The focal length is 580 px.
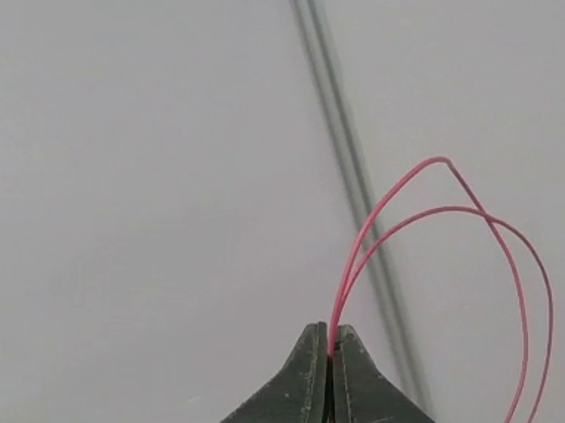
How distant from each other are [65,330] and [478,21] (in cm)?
57.4

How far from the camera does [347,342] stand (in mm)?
123

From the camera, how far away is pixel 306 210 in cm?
82.3

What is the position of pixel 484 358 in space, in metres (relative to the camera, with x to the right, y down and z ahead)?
(0.263, 0.191, 0.717)

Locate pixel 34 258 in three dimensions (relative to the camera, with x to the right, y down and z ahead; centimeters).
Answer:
(-28.5, 5.6, 68.9)

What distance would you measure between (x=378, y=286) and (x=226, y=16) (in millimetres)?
433

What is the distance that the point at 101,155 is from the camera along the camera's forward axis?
0.711 metres

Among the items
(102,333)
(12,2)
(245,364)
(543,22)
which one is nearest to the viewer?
(543,22)

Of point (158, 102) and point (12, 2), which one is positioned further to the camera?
point (158, 102)

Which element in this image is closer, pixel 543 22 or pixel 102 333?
pixel 543 22

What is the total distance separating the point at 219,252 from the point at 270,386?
2.245 ft

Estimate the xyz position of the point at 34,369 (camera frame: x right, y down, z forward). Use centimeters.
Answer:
(-29.4, 18.8, 69.5)

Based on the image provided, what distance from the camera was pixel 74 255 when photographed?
2.317 ft

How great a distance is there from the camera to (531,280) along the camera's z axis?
23.17 inches

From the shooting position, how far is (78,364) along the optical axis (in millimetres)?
715

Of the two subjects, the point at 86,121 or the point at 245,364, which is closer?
the point at 86,121

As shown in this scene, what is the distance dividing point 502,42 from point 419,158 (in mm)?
190

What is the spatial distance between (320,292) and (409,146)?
0.857ft

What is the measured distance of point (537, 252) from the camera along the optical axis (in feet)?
1.859

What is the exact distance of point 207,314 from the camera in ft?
2.546

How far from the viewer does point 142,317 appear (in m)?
0.743

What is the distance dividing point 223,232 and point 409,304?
0.296 meters

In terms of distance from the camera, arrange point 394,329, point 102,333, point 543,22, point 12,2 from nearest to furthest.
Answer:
point 543,22
point 12,2
point 102,333
point 394,329
